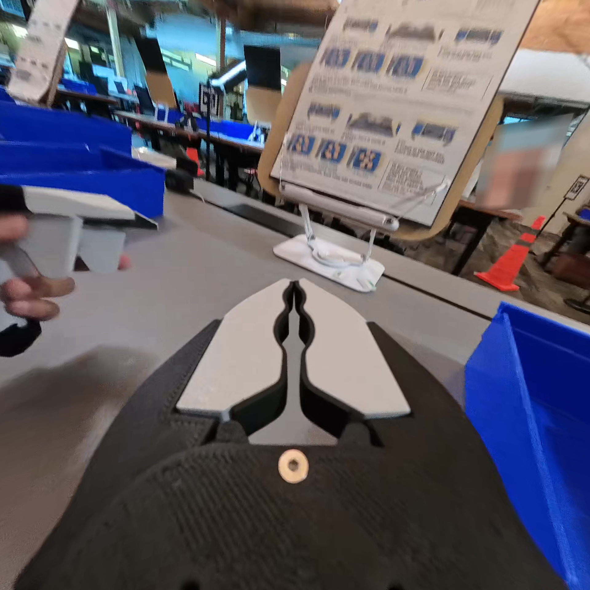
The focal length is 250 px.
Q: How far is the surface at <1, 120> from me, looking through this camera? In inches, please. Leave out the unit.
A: 21.2
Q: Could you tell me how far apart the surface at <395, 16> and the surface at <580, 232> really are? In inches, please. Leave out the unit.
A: 177.0
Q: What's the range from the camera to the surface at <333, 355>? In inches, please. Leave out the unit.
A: 3.2
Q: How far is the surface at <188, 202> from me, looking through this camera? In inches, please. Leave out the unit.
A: 27.0
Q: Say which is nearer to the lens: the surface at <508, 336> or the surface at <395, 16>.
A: surface at <508, 336>
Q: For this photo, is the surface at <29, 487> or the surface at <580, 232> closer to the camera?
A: surface at <29, 487>
